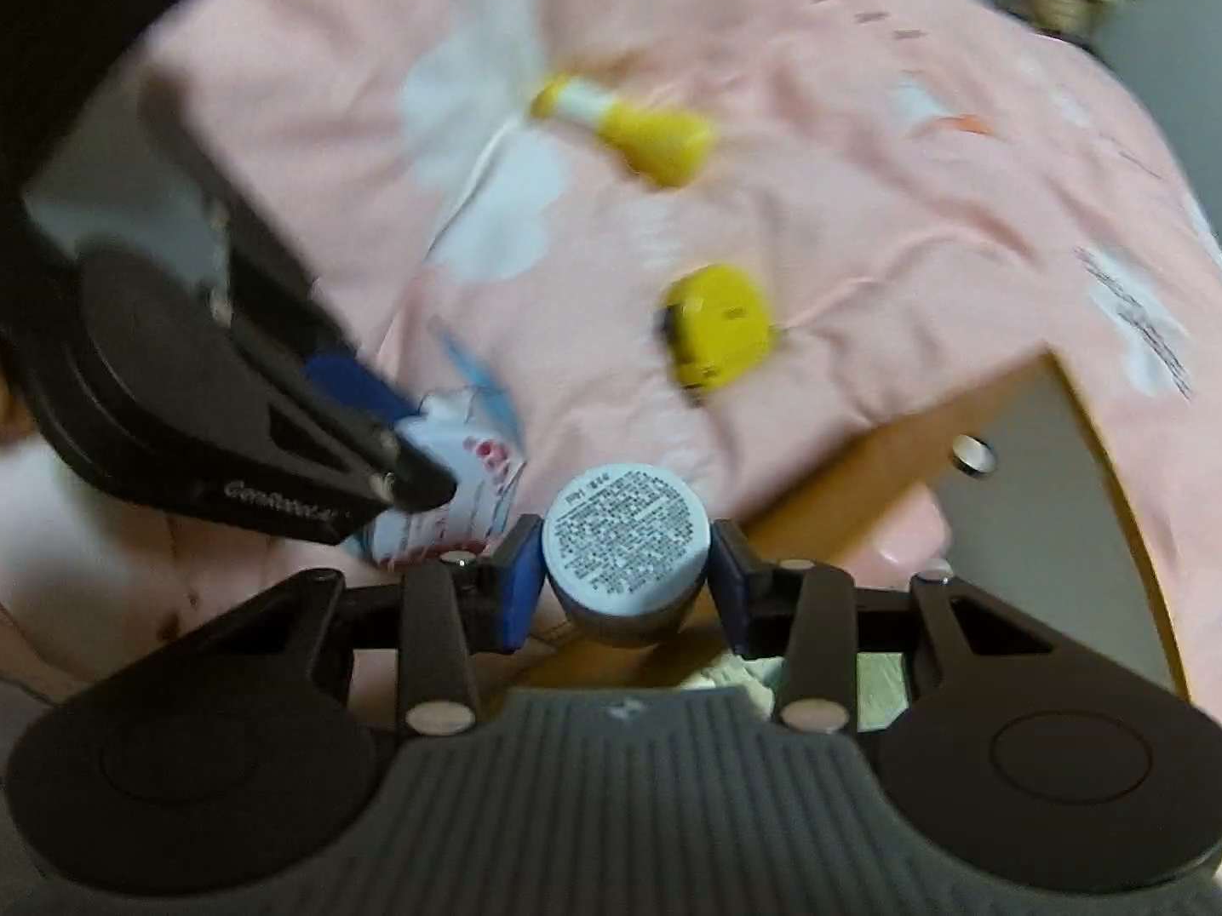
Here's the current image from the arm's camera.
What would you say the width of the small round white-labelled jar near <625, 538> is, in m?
0.034 m
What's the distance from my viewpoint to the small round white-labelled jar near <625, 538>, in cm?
12.9 cm
